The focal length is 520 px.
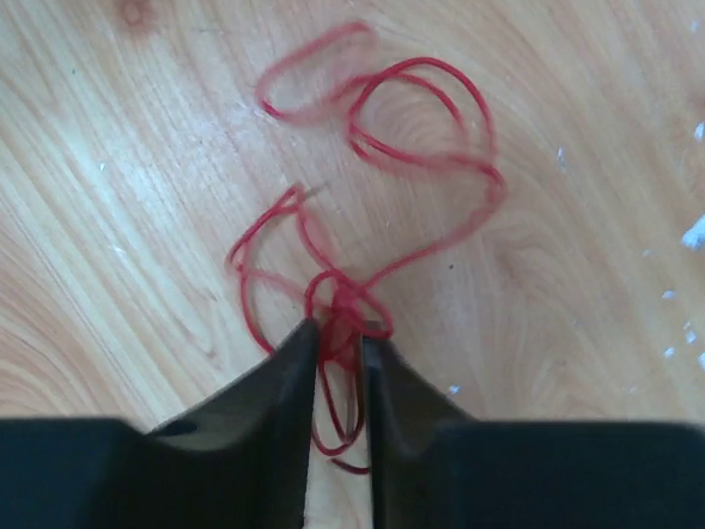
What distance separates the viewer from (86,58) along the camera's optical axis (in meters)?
0.144

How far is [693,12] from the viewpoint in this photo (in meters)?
0.138

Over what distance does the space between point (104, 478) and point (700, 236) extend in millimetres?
168

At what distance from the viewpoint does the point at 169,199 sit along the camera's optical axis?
0.150 m

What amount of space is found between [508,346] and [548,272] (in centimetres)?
2.6

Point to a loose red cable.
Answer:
[423, 114]

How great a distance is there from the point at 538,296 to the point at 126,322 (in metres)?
0.124

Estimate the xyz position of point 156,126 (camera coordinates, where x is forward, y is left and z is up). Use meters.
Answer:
(0.147, 0.056, 0.039)

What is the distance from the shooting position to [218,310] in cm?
15.6

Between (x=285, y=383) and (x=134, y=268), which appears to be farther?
(x=134, y=268)

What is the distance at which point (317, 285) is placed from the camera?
154 mm

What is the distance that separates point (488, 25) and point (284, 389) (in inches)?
4.41

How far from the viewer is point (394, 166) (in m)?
0.147

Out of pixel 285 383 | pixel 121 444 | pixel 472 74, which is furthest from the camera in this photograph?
pixel 472 74

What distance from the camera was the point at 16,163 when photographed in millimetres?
149

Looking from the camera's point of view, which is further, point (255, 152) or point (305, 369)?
point (255, 152)

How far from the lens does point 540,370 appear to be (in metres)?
0.157

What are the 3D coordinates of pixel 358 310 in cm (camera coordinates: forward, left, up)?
(15.5, -0.2, -1.4)
